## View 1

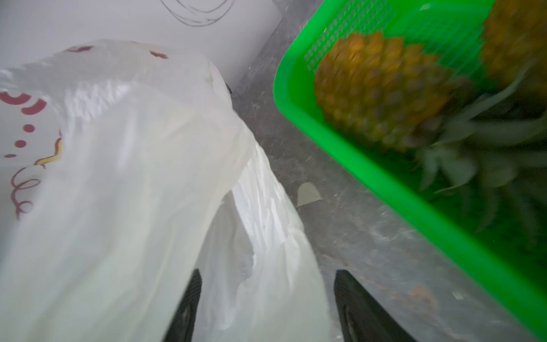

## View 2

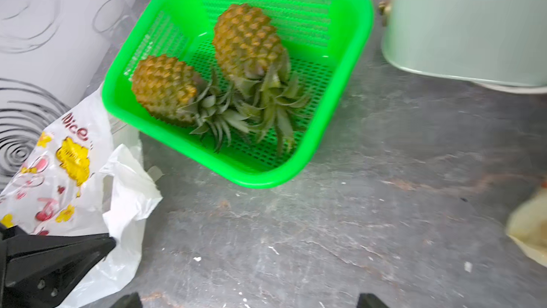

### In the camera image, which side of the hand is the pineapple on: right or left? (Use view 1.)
right

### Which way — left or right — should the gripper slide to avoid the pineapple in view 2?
right

